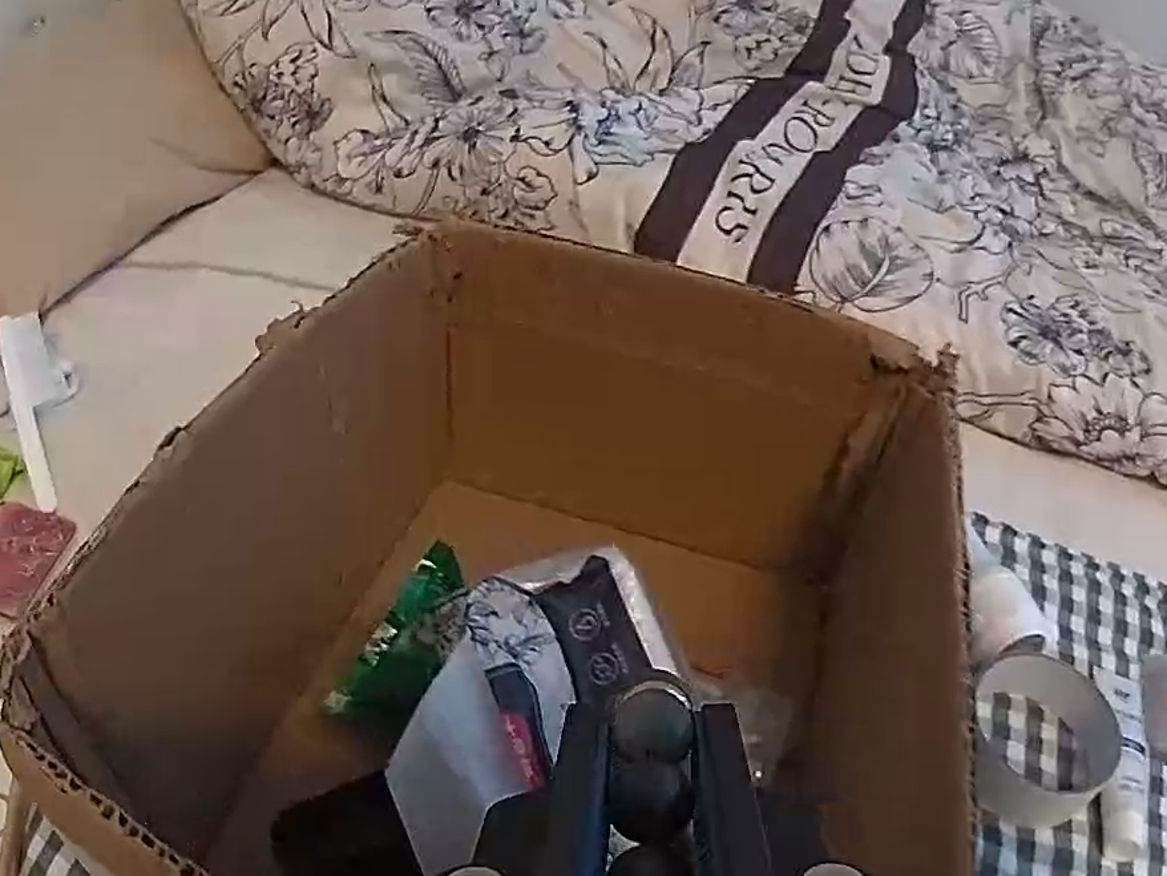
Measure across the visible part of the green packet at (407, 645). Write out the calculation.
Physical span ≈ 7.3 cm
Endpoints: (363, 713), (460, 567)
Apparent span = sqrt((460 - 363)^2 + (713 - 567)^2) = 175 px
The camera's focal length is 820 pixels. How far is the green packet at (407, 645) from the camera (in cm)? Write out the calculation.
Distance = focal length * physical span / apparent span = 820 * 7.3 / 175 = 34.2 cm
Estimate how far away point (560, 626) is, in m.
0.26
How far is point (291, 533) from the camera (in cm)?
27.9
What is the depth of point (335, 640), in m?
0.34
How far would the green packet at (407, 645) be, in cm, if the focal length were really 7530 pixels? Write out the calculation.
Distance = focal length * physical span / apparent span = 7530 * 7.3 / 175 = 314.1 cm
